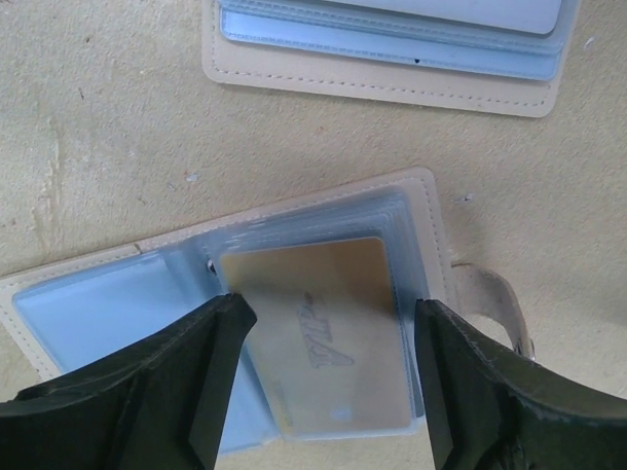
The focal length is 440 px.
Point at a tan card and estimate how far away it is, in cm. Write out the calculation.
Pixel: (324, 338)
Opposite edges: (250, 353), (400, 329)
Span in the image = sqrt((400 - 250)^2 + (353 - 329)^2) = 152 px
Physical span ≈ 5.4 cm
Depth = focal length * physical span / span in the image = 440 * 5.4 / 152 = 15.6 cm
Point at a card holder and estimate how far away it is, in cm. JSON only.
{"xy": [85, 304], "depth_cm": 15.2}
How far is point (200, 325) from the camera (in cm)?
10.9
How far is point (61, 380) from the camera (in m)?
0.079
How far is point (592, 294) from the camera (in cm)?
17.2
